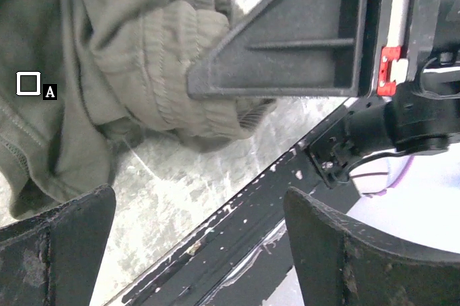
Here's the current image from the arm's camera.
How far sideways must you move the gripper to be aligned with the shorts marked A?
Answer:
Left 12.1 centimetres.
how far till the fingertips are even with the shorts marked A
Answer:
8.4 centimetres.
